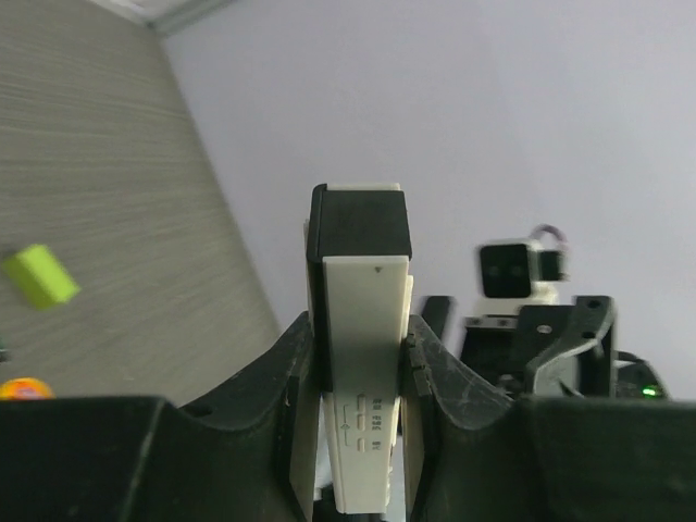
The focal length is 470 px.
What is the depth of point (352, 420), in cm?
14.0
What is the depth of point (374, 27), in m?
0.759
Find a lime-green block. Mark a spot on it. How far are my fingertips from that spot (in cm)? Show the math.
Where the fingertips would meet: at (356, 320), depth: about 14.9 cm
Lime-green block: at (32, 266), depth: about 37.9 cm
Ahead = object depth - fingertip depth = 37.9 - 14.9 = 23.0 cm
Right of the fingertips: about -27.0 cm
Down from the fingertips: about -1.4 cm
Distance = sqrt(ahead^2 + right^2 + down^2) = sqrt(23.0^2 + (-27.0)^2 + (-1.4)^2) = 35.5 cm
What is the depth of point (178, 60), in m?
0.801
